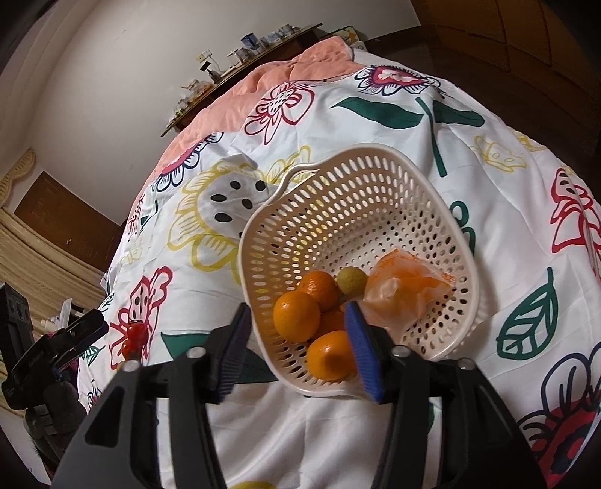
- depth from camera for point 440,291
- 13.6cm
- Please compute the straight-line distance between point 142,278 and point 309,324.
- 24.1cm
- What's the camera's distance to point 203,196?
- 27.6cm
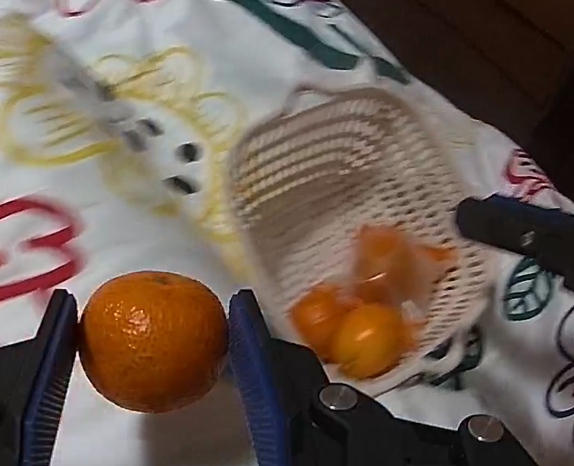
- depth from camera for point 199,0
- 43.1cm
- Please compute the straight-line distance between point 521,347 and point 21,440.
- 34.3cm
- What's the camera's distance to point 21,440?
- 6.6cm
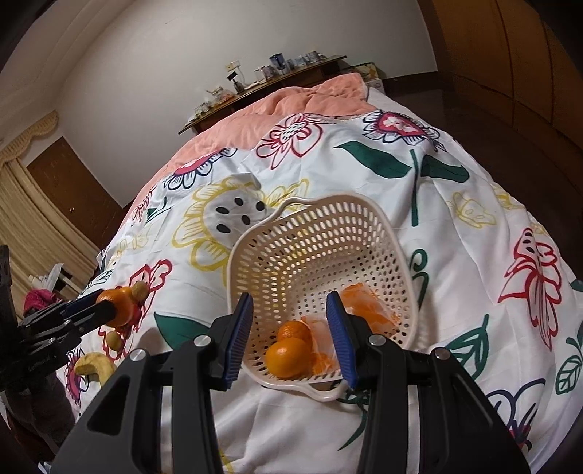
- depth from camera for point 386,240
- 18.2cm
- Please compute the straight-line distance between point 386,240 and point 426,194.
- 13.9cm
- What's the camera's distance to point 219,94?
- 209.7cm
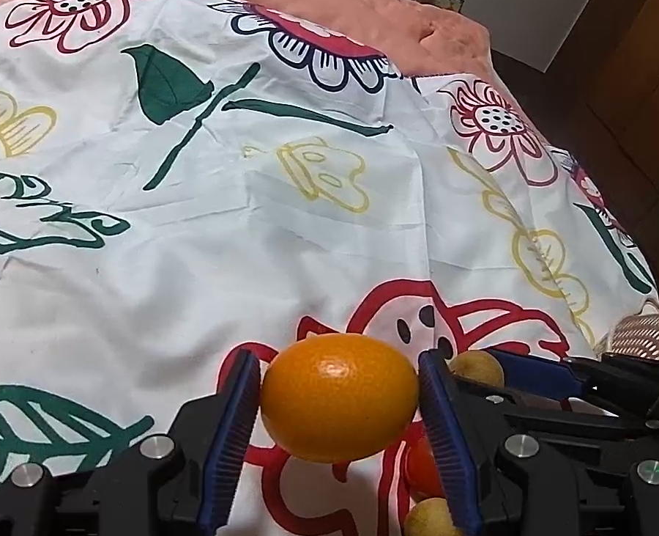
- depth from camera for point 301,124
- 31.0cm
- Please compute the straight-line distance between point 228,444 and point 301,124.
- 26.2cm
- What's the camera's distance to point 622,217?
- 184.2cm
